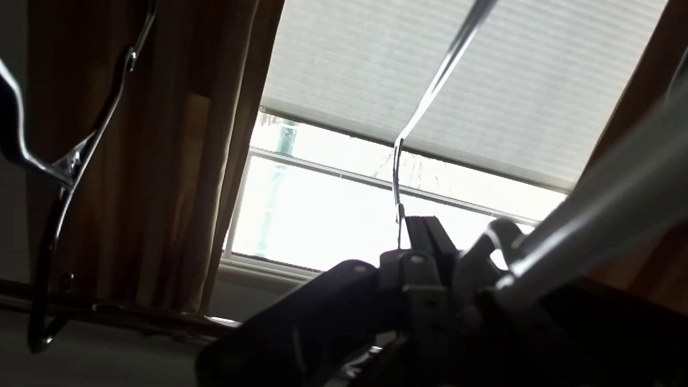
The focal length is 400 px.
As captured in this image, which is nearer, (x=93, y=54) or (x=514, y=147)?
(x=93, y=54)

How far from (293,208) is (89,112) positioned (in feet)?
1.88

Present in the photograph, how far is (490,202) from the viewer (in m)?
1.23

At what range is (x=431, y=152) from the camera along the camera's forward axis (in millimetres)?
1110

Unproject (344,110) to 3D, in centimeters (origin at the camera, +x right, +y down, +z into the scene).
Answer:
(0.2, -21.9, 104.9)

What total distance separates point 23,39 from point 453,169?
109.4 cm

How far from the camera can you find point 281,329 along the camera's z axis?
0.09 metres

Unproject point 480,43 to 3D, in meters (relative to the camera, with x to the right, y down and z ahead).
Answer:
(0.347, -0.381, 1.012)

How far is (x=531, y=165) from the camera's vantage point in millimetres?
1144

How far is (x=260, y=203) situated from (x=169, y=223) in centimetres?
26.8

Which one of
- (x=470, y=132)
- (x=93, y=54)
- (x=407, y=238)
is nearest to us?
(x=407, y=238)

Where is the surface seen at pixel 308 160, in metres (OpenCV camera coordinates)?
(-0.103, -0.096, 1.152)

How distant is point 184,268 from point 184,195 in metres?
0.20

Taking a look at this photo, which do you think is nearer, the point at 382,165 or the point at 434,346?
the point at 434,346

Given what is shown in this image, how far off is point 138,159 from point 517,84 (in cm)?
97.7

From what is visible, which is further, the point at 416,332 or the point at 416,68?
the point at 416,68

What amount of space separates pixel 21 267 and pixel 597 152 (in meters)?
1.58

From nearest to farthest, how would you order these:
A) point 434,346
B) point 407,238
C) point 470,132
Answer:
point 434,346
point 407,238
point 470,132

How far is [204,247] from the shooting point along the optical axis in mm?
1037

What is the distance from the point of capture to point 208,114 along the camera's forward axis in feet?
3.02

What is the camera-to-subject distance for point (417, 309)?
0.307ft

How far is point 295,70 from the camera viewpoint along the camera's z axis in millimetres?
1008

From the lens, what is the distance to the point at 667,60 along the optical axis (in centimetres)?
98.6
